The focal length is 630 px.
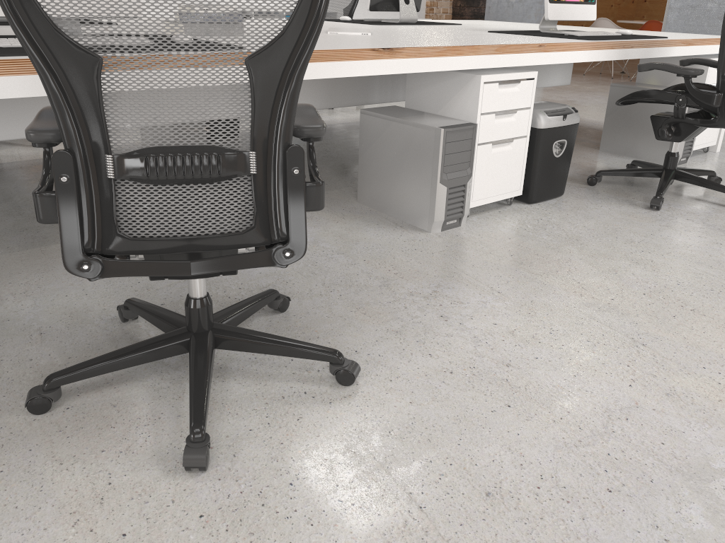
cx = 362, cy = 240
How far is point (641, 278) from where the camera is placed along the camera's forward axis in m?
2.32

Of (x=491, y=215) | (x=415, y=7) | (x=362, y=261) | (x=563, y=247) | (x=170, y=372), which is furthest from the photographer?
(x=415, y=7)

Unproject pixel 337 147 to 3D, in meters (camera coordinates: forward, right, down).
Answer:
(4.16, -0.17, -0.61)

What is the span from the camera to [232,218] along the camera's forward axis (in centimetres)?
139

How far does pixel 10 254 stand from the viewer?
2.34 metres

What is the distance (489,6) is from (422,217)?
671cm

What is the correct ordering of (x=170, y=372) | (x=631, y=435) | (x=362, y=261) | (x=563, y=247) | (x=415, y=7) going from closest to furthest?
1. (x=631, y=435)
2. (x=170, y=372)
3. (x=362, y=261)
4. (x=563, y=247)
5. (x=415, y=7)

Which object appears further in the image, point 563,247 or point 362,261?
point 563,247

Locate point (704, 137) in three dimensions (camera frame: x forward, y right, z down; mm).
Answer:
(4188, 2286, -684)

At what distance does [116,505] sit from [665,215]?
2.73 meters

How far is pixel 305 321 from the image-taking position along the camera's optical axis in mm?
1934

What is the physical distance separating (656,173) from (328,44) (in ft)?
6.68

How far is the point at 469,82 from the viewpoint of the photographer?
2.68m

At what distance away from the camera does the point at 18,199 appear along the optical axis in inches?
116

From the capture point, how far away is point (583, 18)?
3.69 metres

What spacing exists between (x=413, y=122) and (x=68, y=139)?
5.52ft

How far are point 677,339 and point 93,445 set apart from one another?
1637 millimetres

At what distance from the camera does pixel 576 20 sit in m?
3.65

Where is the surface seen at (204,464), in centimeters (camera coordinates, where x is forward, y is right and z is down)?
(129, -32, 46)

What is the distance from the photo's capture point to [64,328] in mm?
1847

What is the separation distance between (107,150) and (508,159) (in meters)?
2.09

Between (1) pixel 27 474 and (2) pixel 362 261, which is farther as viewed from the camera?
(2) pixel 362 261

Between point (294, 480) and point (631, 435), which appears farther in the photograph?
point (631, 435)
